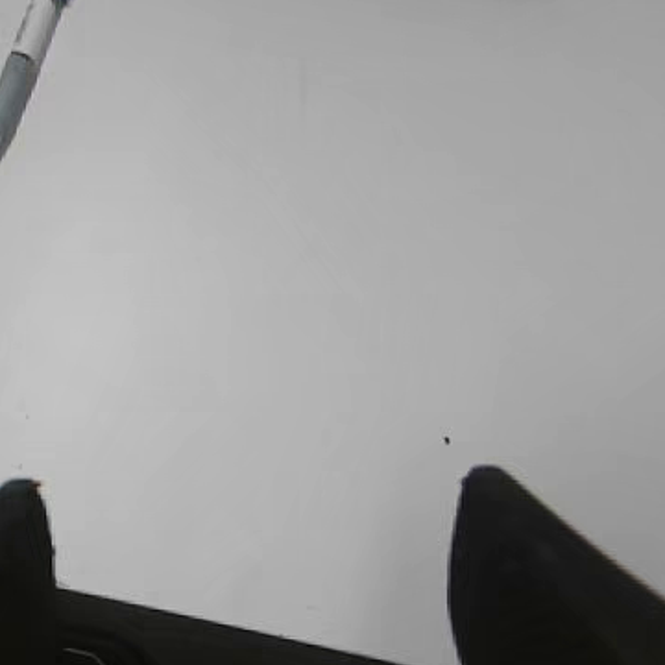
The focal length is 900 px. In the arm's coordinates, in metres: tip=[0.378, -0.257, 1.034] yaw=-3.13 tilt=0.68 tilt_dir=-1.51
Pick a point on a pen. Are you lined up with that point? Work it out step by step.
Pen: at (32, 50)
Going straight down, the gripper lands at: (274, 563)
Offset right in the image ≈ -0.104 m
Offset up in the image ≈ 0.225 m
Image right, in the arm's axes = (cos(yaw), sin(yaw)) = (cos(-3.13), sin(-3.13)) = (-1.000, -0.012)
Image up, in the arm's axes = (-sin(yaw), cos(yaw)) = (0.012, -1.000)
Move = offset right · image right + offset up · image up = -0.104 · (-1.000, -0.012) + 0.225 · (0.012, -1.000) = (0.107, -0.224) m
Goal = tip + move = (0.378, -0.257) + (0.107, -0.224) = (0.485, -0.481) m
Length of the move = √(0.107² + (-0.224)²) = 0.248 m
Lined up (within 0.02 m)? 0.248 ≥ 0.02, so no
